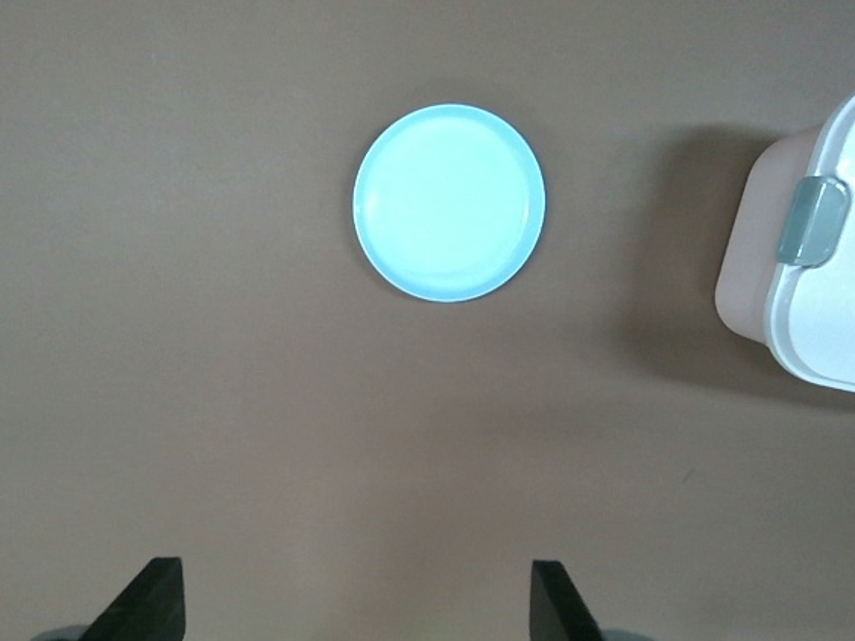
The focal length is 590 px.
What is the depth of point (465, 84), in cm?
56.3
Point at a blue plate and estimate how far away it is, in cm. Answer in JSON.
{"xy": [451, 183], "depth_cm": 58.0}
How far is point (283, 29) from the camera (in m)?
0.56
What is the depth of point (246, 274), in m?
0.60
